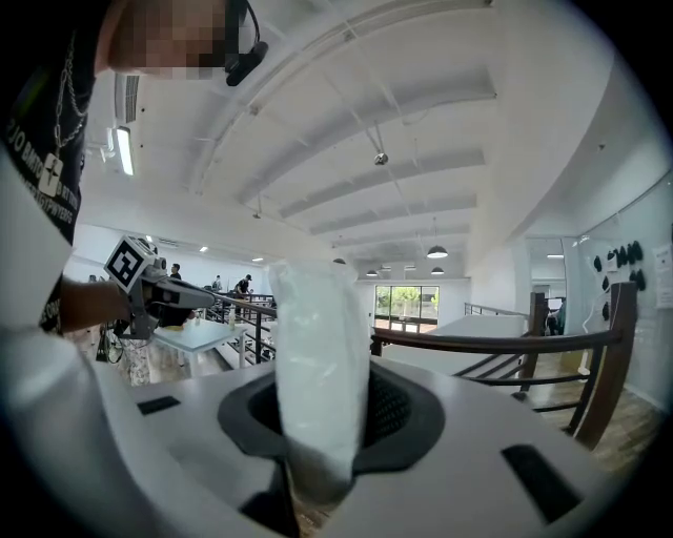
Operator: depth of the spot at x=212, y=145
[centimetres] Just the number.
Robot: 183.5
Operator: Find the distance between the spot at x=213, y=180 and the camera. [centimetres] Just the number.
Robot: 284.6
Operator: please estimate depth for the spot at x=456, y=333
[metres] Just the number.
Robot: 1.602
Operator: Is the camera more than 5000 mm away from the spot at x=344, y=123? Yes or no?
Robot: No
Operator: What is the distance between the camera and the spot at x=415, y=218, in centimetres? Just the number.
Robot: 443.5
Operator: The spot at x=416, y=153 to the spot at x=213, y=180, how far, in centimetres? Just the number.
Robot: 433.1
